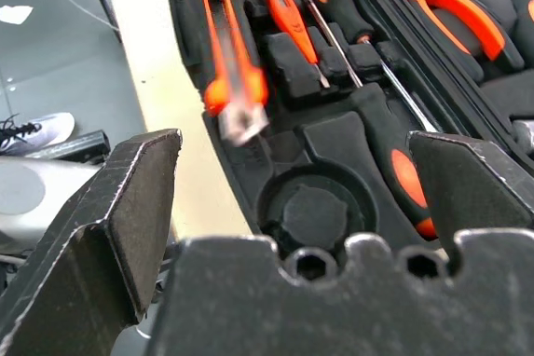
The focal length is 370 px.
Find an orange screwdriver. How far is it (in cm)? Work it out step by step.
Location: (286, 15)
Edge pixels: (282, 31), (302, 21)
Size in pixels = √((302 - 282)² + (31 - 21)²) = 22 px
Real size ≈ 1.5 cm
Distance = focal length · real size / size in pixels = 370 · 1.5 / 22 = 25.2 cm
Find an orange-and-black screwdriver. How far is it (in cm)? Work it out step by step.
Location: (220, 39)
Edge pixels: (195, 56), (254, 42)
Size in pixels = √((254 - 195)² + (56 - 42)²) = 61 px
Real size ≈ 3.5 cm
Distance = focal length · real size / size in pixels = 370 · 3.5 / 61 = 21.2 cm
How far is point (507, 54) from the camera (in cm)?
24.0
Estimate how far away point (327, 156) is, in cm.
19.6
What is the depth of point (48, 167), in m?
0.367
